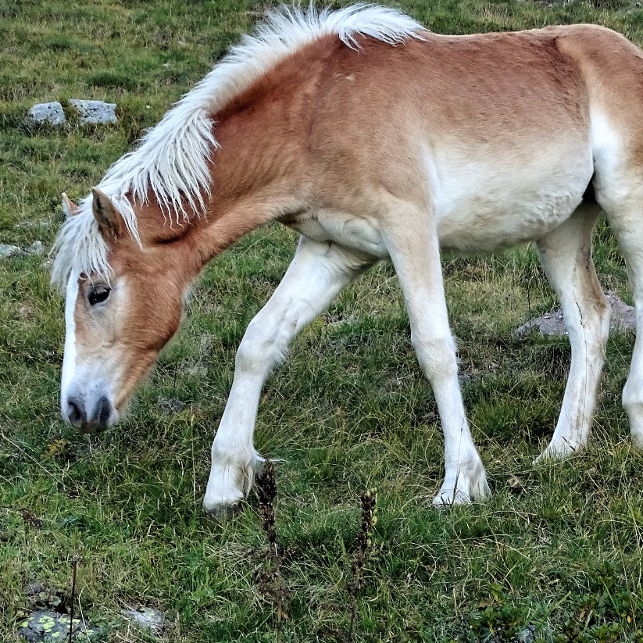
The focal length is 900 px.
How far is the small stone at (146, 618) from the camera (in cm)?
350.2
